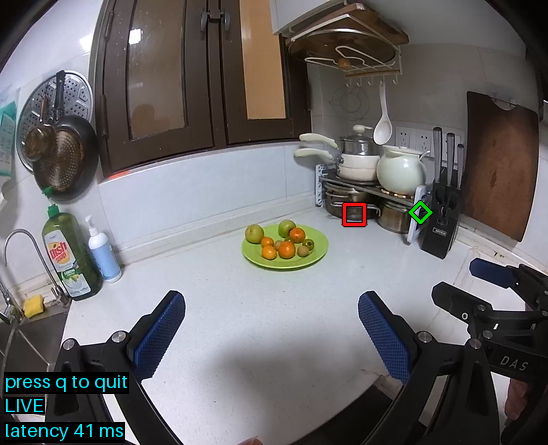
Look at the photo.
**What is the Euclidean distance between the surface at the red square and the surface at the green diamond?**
23.8 cm

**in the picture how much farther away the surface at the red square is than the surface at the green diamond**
19.8 cm

